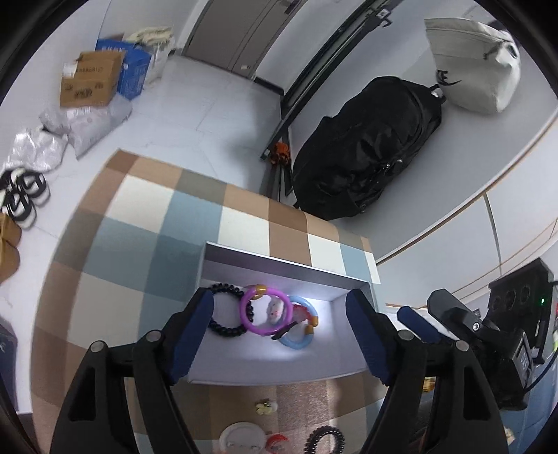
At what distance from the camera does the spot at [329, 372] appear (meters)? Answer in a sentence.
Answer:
From the viewpoint of this photo, the spot at [329, 372] is 0.202 m away.
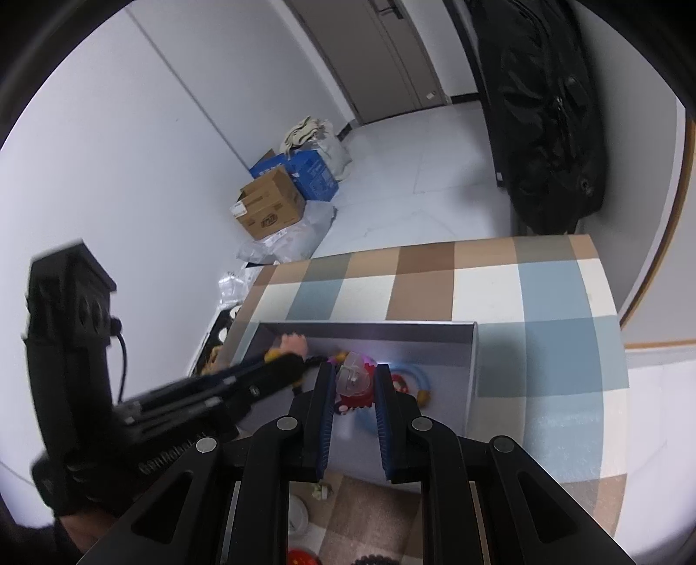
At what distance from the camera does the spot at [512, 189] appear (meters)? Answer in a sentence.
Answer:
From the viewpoint of this photo, the spot at [512, 189] is 0.372 m away.
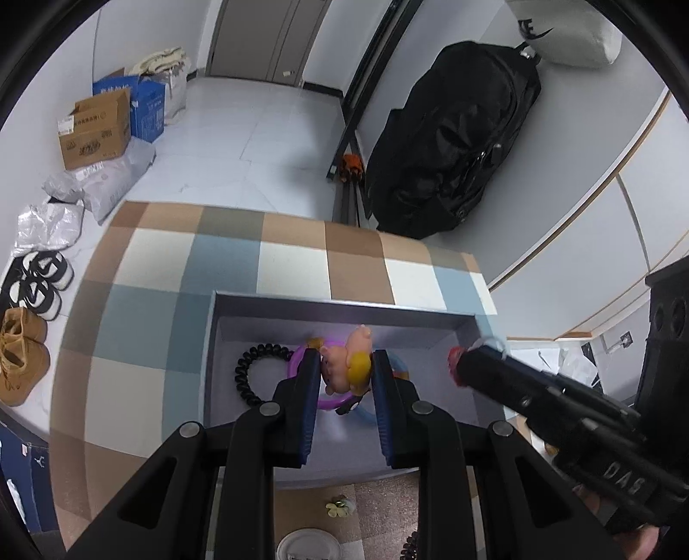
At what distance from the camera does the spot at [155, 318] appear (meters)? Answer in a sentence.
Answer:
From the viewpoint of this photo, the spot at [155, 318] is 0.159 m away.
